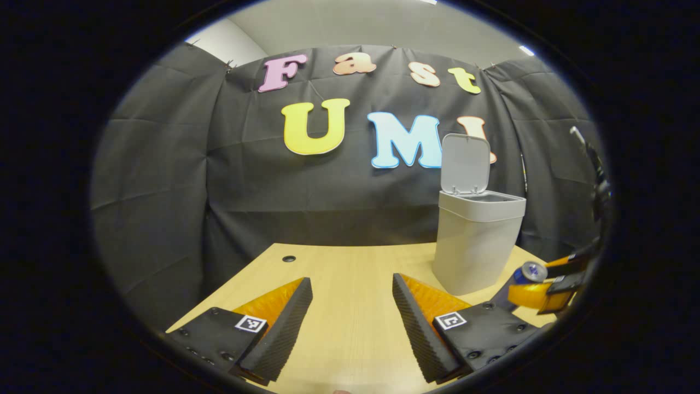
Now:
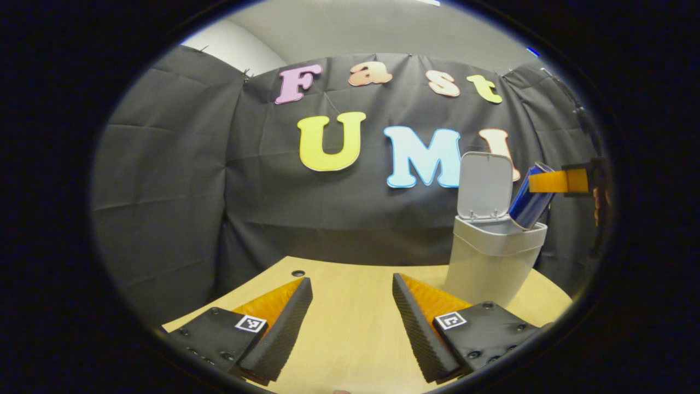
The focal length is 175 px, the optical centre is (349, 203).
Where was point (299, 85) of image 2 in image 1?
[284, 74]
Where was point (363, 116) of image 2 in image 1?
[347, 102]
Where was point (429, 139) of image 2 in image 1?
[410, 124]
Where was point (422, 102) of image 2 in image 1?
[404, 91]
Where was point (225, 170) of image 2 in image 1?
[206, 160]
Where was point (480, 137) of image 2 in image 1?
[458, 123]
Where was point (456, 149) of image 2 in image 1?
[435, 134]
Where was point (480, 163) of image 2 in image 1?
[460, 144]
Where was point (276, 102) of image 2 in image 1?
[260, 90]
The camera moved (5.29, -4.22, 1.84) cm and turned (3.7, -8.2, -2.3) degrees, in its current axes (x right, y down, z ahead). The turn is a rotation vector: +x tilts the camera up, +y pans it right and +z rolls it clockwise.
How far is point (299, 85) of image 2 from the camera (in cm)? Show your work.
Match in image 1: (284, 74)
Lens distortion: too large to triangulate
Depth by eye ≈ 82.6 cm
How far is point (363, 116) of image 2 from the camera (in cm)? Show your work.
Match in image 1: (347, 102)
Lens distortion: too large to triangulate
Depth by eye ≈ 78.6 cm
